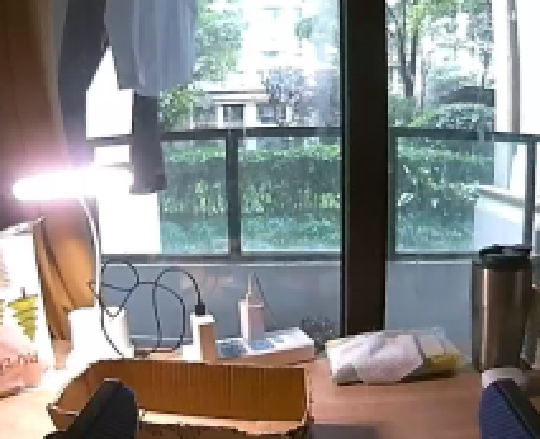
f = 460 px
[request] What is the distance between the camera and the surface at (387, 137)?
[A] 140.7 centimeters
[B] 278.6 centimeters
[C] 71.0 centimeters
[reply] C
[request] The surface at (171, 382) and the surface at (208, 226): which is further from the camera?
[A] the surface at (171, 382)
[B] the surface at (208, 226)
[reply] B
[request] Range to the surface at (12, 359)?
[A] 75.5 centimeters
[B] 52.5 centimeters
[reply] B
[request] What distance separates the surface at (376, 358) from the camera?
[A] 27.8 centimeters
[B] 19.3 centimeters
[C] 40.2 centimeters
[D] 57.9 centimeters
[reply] D
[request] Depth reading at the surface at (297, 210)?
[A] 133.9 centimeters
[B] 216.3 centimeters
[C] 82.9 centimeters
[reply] C
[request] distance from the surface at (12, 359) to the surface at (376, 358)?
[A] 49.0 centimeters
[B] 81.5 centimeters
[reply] A
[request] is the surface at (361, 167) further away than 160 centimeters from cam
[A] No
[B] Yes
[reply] A
